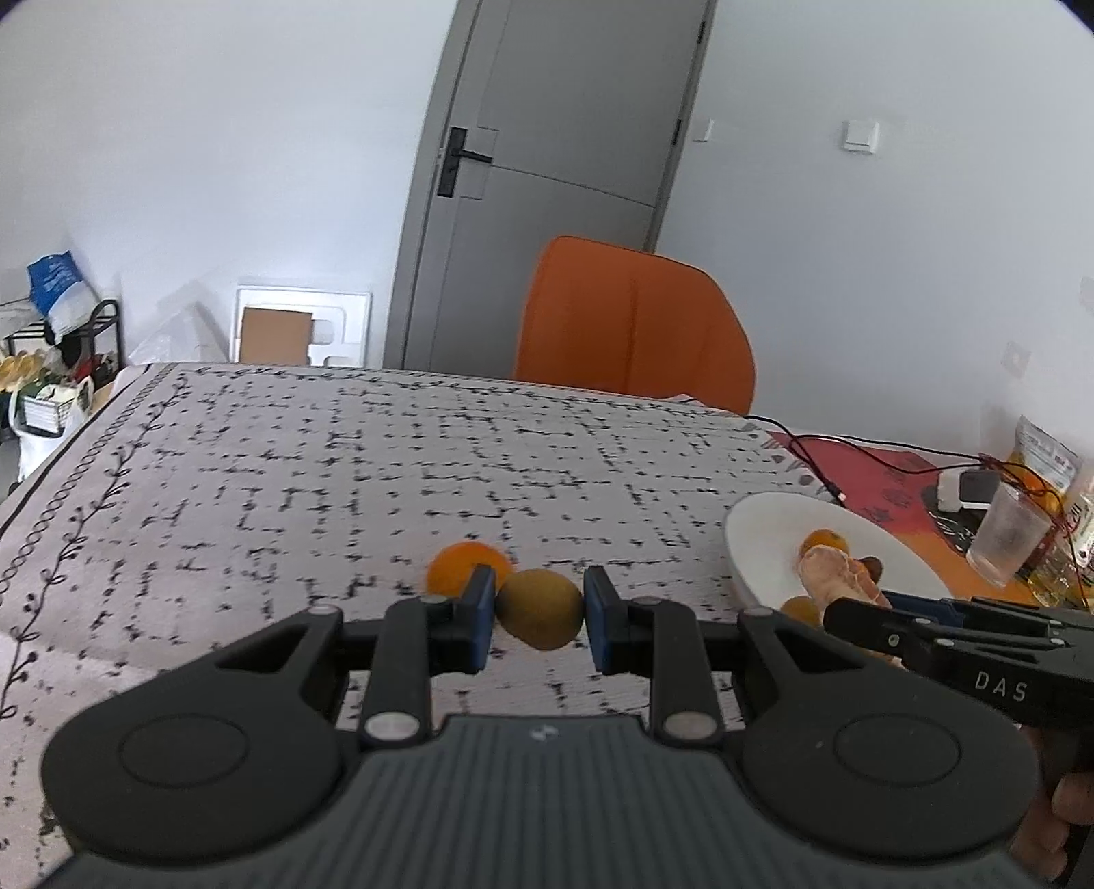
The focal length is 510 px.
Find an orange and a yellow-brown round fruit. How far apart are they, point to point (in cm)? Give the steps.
Orange: at (450, 569), depth ≈ 22.8 cm
Yellow-brown round fruit: at (541, 606), depth ≈ 12.9 cm
Offset in the image plane ≈ 4.4 cm
Depth offset = 22.8 - 12.9 = 9.9 cm
Straight-line distance = √(offset in the image plane² + depth offset²) = √(4.4² + 9.9²) = 10.8 cm
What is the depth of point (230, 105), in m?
1.068
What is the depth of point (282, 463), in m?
0.307
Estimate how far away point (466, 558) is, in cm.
23.2
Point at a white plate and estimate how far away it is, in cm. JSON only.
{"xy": [765, 526], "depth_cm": 33.4}
